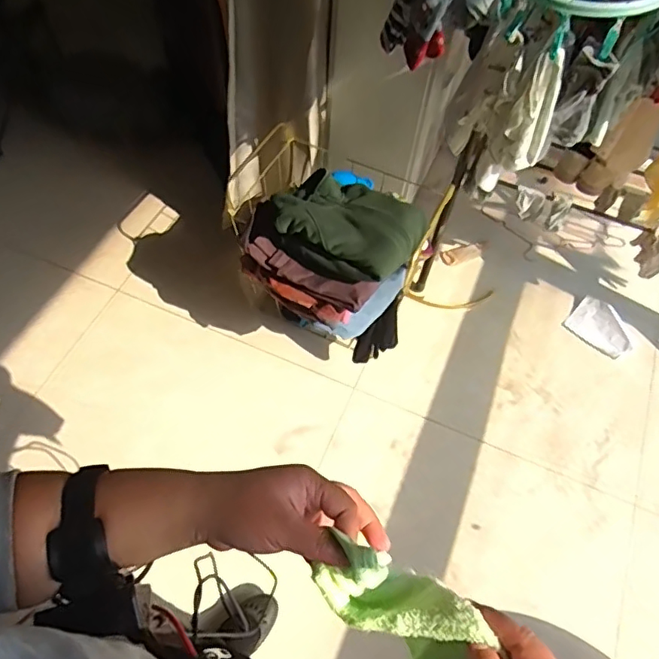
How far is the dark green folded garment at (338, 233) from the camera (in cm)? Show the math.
Endpoints: (258, 204), (406, 264)
Actual span ≈ 34.6 cm
Apparent span = √((406 − 258)² + (264 − 204)²) = 160 px
Focal length ≈ 550 px
Depth = focal length × actual span ÷ apparent span = 550 × 34.6 ÷ 160 = 118.9 cm
